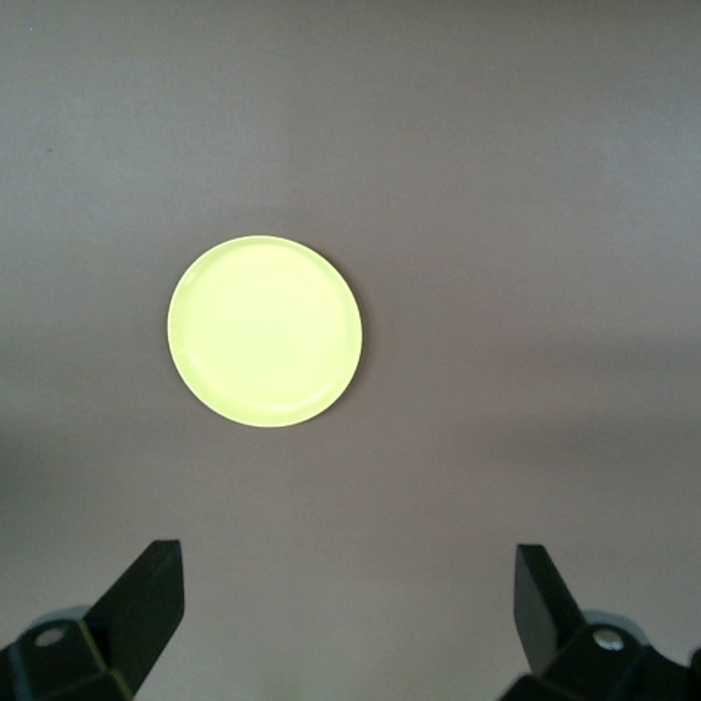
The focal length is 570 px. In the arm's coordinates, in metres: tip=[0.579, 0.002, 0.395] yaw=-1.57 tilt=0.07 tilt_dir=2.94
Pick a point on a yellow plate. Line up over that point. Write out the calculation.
Yellow plate: pixel (266, 354)
Going straight down, the gripper lands at: (382, 338)
Offset right in the picture ≈ -0.114 m
Offset up in the picture ≈ -0.014 m
Picture right, in the arm's axes = (cos(yaw), sin(yaw)) = (cos(-1.57), sin(-1.57)) = (0.001, -1.000)
Picture up, in the arm's axes = (-sin(yaw), cos(yaw)) = (1.000, 0.001)
Move = offset right * picture right + offset up * picture up = -0.114 * (0.001, -1.000) + (-0.014) * (1.000, 0.001) = (-0.014, 0.114) m
Target = tip + move = (0.579, 0.002) + (-0.014, 0.114) = (0.565, 0.116) m
Length of the move = sqrt((-0.014)^2 + 0.114^2) = 0.115 m
Lined up before moving (within 0.02 m)? 0.115 >= 0.02, so no
